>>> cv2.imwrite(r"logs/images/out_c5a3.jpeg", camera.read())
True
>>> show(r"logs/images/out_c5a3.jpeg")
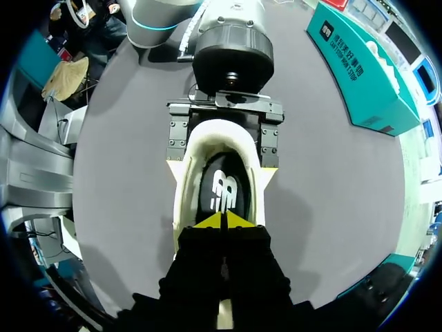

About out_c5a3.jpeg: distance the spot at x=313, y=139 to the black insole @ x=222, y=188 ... 17 centimetres
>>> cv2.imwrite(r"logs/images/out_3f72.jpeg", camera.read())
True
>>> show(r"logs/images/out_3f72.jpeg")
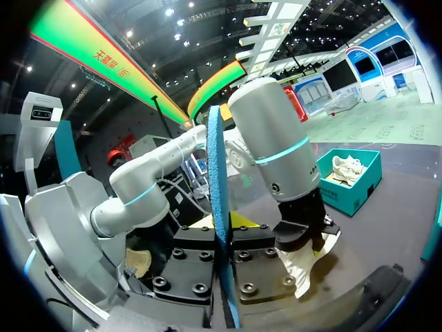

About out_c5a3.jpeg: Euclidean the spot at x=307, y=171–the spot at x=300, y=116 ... 9 centimetres
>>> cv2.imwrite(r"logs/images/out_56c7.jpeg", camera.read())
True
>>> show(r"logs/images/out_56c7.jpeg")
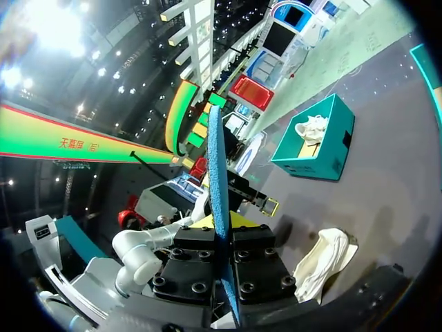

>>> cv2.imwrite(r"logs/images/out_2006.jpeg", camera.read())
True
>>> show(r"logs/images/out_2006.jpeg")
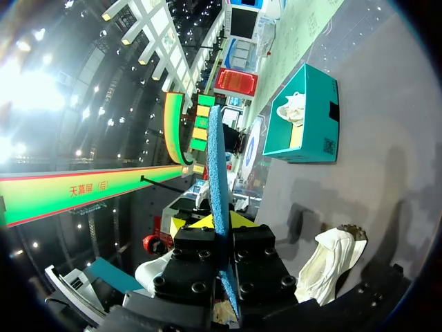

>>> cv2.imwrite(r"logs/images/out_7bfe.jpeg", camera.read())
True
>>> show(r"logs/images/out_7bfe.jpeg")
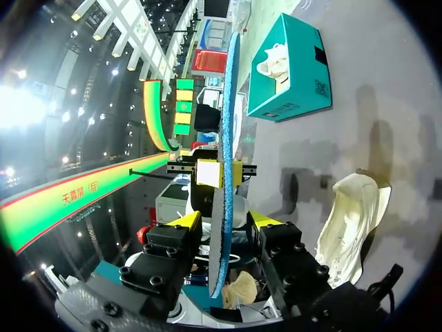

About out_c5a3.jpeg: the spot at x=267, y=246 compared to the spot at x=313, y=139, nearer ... the spot at x=267, y=246
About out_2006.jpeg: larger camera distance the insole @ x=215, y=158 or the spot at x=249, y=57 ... the spot at x=249, y=57
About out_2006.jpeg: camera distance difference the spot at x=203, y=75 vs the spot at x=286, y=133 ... 741 centimetres
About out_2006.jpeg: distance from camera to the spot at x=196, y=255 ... 7 centimetres
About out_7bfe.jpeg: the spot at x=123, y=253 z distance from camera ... 516 centimetres
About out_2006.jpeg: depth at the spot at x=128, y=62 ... 409 centimetres
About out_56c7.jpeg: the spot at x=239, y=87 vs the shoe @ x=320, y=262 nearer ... the shoe @ x=320, y=262
